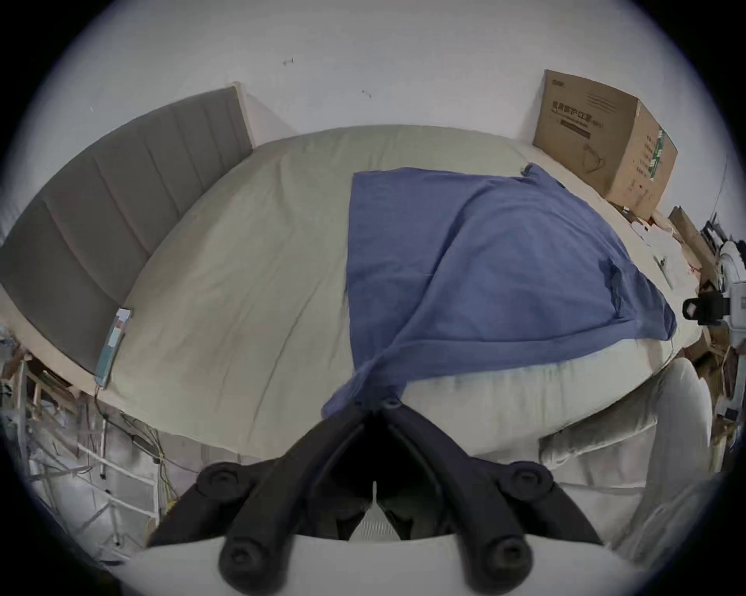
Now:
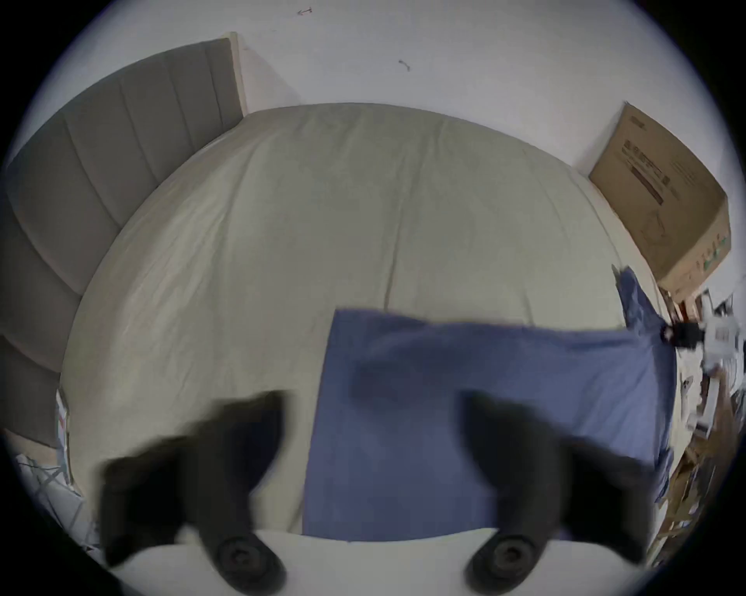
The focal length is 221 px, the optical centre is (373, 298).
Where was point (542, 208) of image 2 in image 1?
[466, 158]
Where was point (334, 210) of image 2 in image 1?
[340, 173]
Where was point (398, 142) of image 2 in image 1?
[369, 144]
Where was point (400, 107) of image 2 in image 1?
[369, 125]
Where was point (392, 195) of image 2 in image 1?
[368, 164]
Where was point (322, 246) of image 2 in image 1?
[337, 183]
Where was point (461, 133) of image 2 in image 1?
[412, 133]
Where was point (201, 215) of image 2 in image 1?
[260, 187]
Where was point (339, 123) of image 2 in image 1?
[330, 141]
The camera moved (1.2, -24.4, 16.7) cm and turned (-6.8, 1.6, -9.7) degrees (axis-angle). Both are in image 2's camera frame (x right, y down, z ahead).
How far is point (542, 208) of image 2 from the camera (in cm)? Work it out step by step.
In image 1: (466, 158)
Lens distortion: too large to triangulate
Estimated depth ≈ 30.1 cm
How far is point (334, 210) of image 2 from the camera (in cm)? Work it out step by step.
In image 1: (340, 173)
Lens distortion: too large to triangulate
Estimated depth ≈ 24.0 cm
